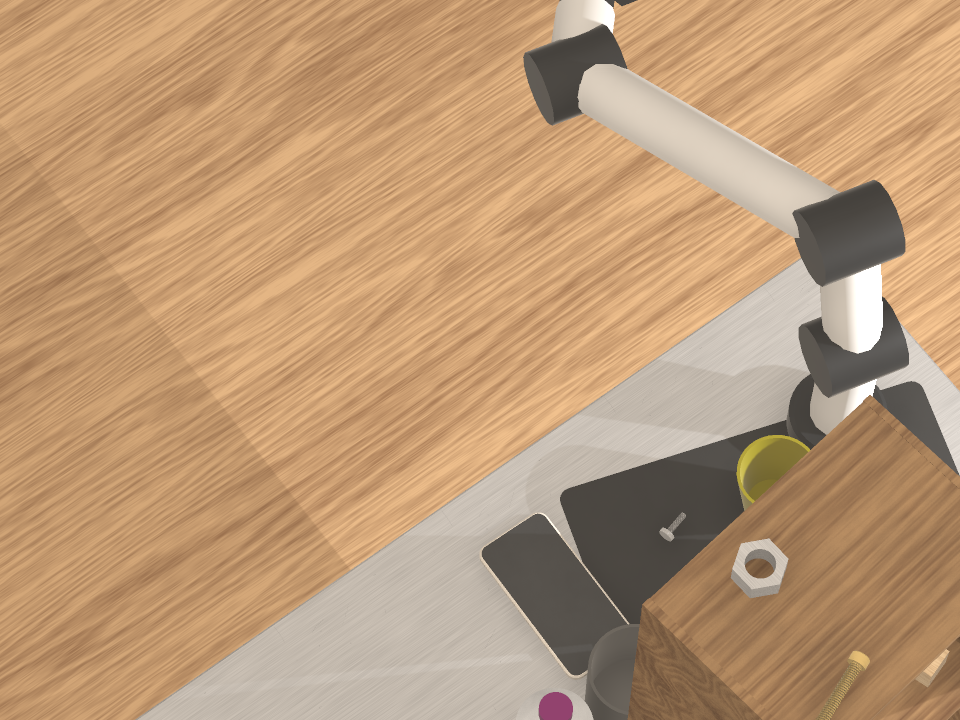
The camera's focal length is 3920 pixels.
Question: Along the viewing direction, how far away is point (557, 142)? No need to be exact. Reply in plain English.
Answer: Along the camera's viewing axis, point (557, 142) is 4.5m out.

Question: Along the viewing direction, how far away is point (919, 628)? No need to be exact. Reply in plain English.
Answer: Along the camera's viewing axis, point (919, 628) is 3.0m out.

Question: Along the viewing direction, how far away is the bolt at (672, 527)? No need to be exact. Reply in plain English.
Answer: Along the camera's viewing axis, the bolt at (672, 527) is 3.6m out.

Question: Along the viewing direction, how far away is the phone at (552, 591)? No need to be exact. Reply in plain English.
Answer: Along the camera's viewing axis, the phone at (552, 591) is 3.6m out.

